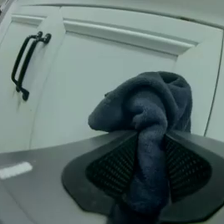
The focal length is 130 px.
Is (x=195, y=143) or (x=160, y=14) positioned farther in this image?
(x=160, y=14)

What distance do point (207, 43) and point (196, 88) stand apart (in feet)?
0.179

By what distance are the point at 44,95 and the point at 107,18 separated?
0.155 m

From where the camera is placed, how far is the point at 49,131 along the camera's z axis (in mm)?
201

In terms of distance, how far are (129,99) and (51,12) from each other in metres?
0.251

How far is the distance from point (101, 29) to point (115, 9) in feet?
0.121

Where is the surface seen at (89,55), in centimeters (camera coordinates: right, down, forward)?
(-3.4, -7.4, 16.5)

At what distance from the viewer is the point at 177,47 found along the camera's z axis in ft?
0.365

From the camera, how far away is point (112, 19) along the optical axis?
14.4cm

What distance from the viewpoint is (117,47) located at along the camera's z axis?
146 millimetres

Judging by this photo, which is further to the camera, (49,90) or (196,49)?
(49,90)

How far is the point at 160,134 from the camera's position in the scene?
0.098 m

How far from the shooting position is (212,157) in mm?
55

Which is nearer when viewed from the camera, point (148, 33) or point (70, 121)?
point (148, 33)

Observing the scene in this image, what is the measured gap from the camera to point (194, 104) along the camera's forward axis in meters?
0.111

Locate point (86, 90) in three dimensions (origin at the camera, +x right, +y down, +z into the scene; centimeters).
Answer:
(-3.4, -2.6, 16.8)

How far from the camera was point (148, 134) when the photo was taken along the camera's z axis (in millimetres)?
100
